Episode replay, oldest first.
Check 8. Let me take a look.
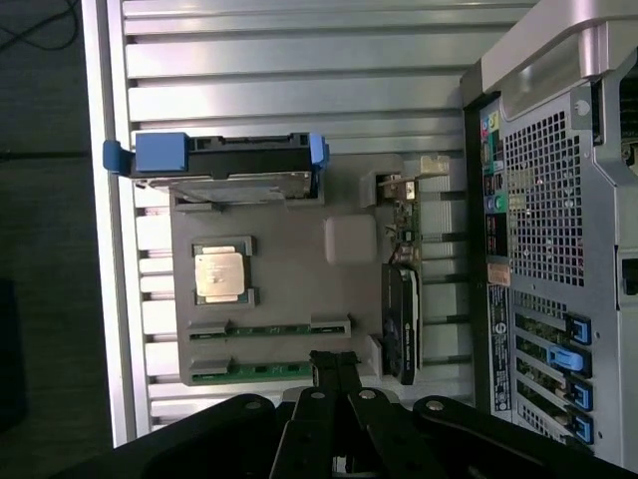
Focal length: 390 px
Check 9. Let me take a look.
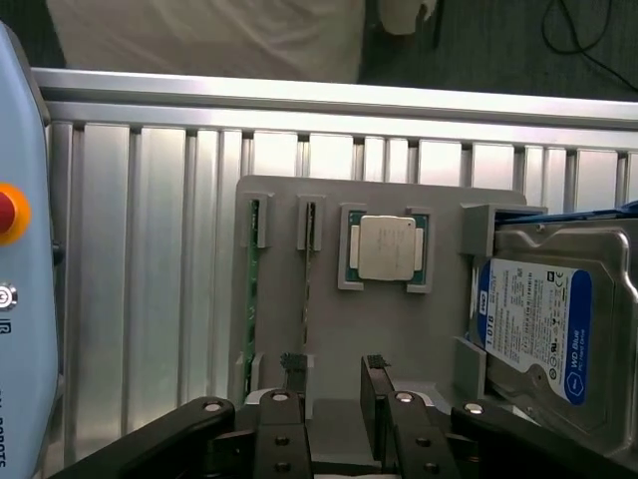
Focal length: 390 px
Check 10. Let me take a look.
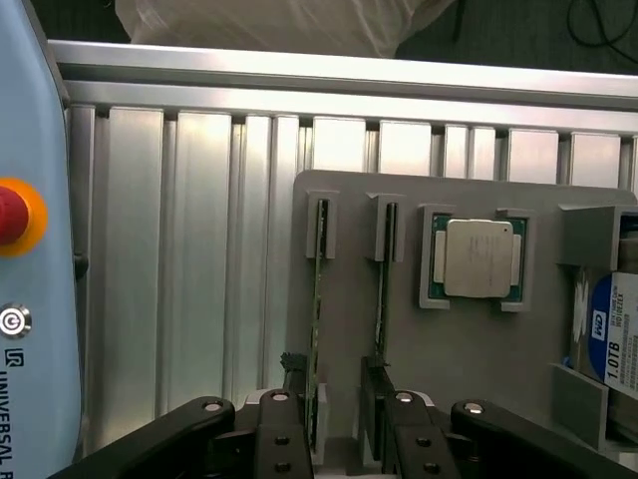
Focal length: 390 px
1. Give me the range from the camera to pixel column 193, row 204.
around 0.232 m
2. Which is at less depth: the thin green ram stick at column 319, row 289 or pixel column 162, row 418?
pixel column 162, row 418
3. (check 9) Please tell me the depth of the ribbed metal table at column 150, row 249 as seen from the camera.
around 0.279 m
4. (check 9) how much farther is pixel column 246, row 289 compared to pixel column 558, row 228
around 0.064 m
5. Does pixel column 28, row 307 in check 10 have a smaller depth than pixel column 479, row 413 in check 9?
no
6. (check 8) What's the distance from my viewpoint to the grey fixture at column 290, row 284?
around 0.365 m
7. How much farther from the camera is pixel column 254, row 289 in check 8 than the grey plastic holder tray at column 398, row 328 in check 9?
0.079 m
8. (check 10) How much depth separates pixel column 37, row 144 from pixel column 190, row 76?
around 0.046 m
